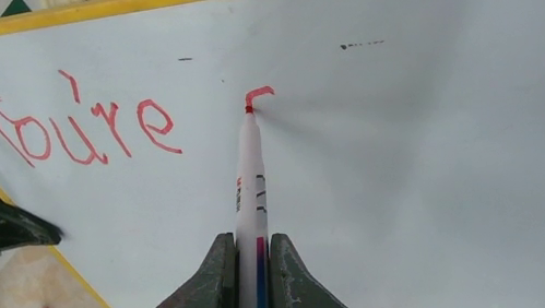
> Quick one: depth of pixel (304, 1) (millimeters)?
162 millimeters
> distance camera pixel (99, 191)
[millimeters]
269 millimeters
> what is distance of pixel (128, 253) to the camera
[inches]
12.2 inches
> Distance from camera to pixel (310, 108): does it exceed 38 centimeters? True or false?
False
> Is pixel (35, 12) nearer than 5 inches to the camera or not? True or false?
False
